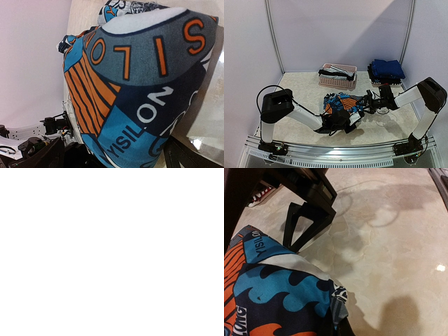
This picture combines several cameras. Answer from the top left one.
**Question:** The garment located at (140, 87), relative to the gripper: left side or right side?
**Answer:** right

